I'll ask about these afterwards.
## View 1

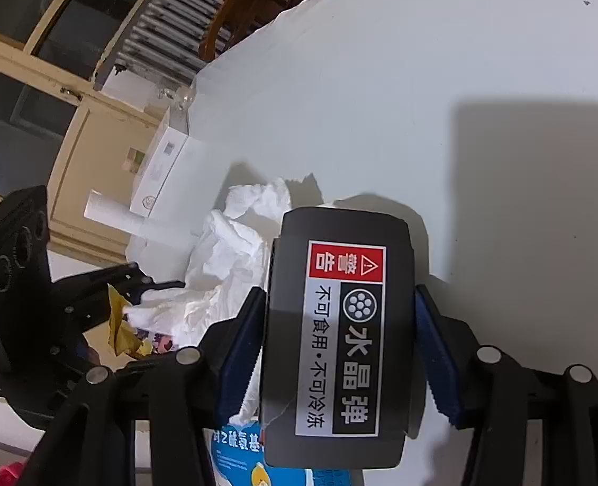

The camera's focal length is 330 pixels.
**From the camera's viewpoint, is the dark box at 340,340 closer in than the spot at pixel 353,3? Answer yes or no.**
yes

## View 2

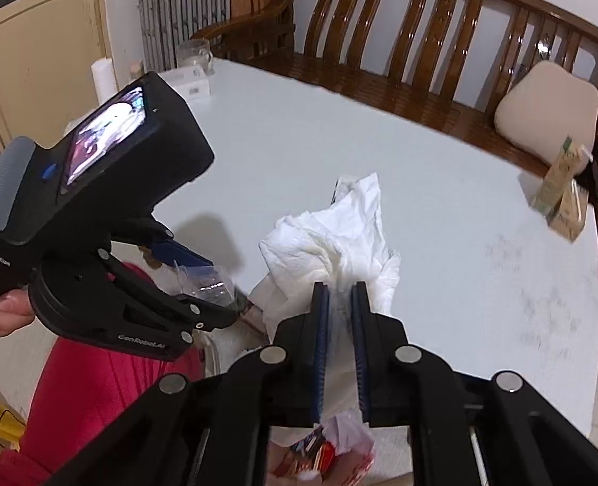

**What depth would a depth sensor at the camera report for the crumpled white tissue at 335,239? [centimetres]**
13.9 centimeters

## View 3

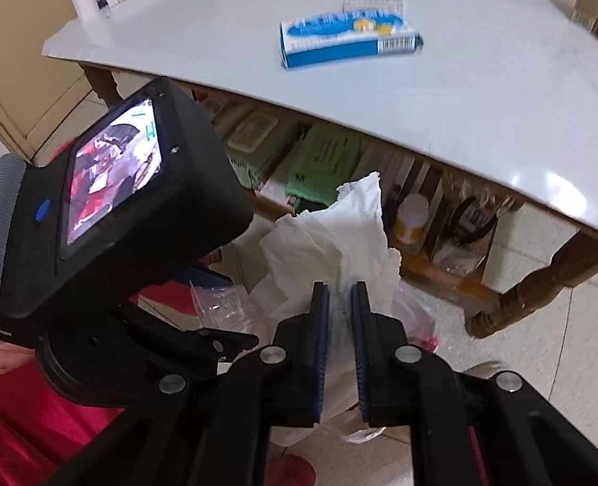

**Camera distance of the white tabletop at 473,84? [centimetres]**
20.6 centimeters

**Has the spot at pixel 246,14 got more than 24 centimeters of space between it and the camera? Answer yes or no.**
yes

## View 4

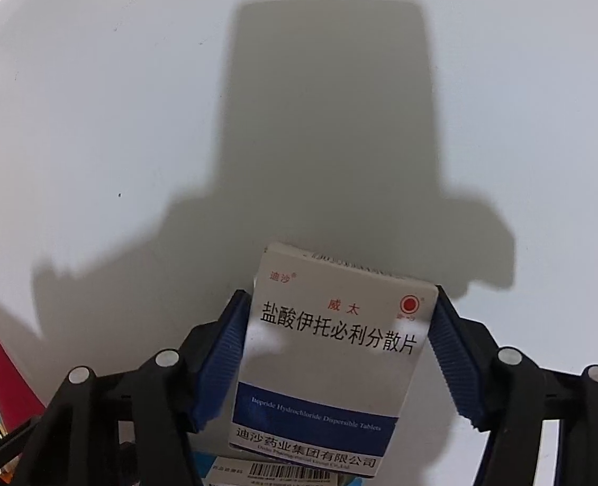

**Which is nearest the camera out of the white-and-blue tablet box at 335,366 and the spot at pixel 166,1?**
the white-and-blue tablet box at 335,366

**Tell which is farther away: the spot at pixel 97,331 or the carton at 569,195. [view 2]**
the carton at 569,195

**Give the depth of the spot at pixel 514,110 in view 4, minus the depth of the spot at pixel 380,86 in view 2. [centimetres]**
-114.0 centimeters

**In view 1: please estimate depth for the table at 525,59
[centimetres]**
10.1 centimeters

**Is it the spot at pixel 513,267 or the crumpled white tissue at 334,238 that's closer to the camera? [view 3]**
the crumpled white tissue at 334,238

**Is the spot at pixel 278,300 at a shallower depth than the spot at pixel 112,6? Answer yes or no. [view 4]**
yes

